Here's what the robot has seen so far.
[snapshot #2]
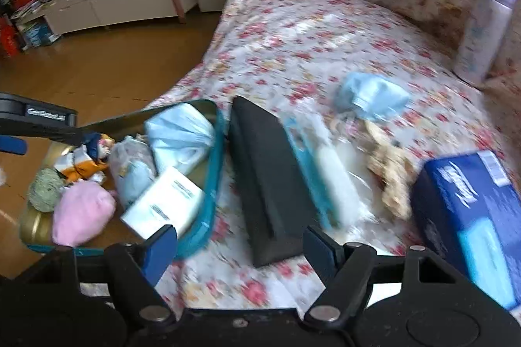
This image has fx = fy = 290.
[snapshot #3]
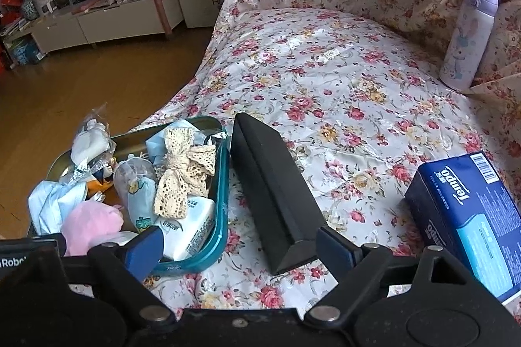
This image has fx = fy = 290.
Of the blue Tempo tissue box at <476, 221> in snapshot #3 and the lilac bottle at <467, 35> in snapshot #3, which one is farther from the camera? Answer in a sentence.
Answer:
Between the lilac bottle at <467, 35> in snapshot #3 and the blue Tempo tissue box at <476, 221> in snapshot #3, the greater distance from the camera belongs to the lilac bottle.
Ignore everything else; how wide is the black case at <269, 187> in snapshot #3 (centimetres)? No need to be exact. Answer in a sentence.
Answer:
The true width of the black case at <269, 187> in snapshot #3 is 6 centimeters.
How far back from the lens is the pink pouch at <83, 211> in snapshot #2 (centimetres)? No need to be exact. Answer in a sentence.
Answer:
From the look of it, the pink pouch at <83, 211> in snapshot #2 is 27 centimeters from the camera.
